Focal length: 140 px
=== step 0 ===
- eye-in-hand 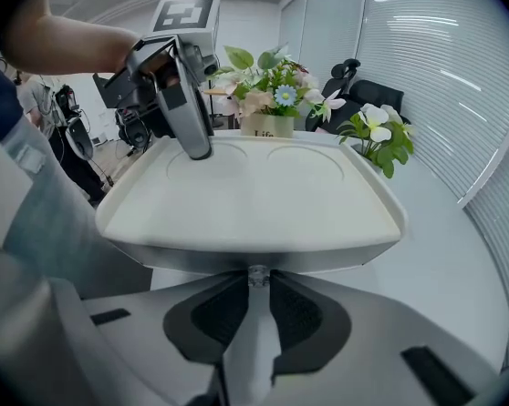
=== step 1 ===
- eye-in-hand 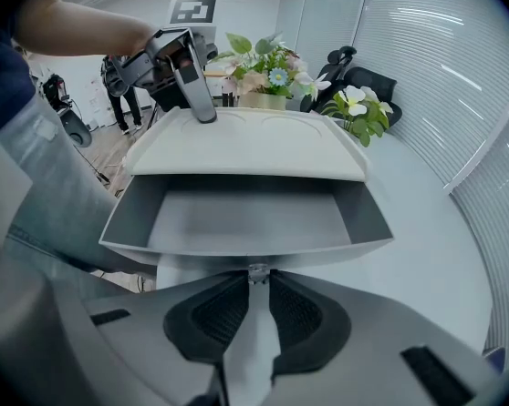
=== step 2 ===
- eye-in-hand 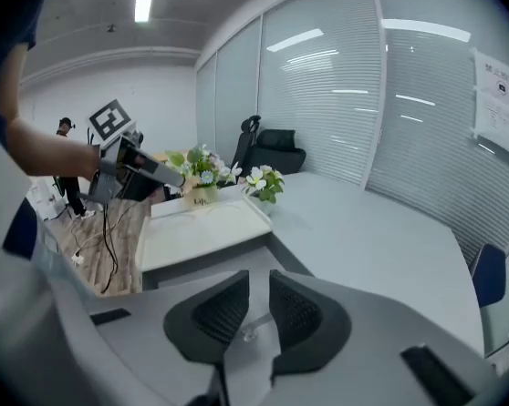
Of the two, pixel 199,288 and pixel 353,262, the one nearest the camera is pixel 199,288.
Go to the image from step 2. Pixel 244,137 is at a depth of 49 inches.
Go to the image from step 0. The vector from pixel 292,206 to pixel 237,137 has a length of 5 inches.
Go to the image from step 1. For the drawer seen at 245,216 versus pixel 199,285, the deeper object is the drawer seen at 245,216.
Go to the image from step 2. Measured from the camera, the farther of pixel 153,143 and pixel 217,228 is pixel 153,143.
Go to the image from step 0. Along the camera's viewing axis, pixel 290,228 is 3 inches out.
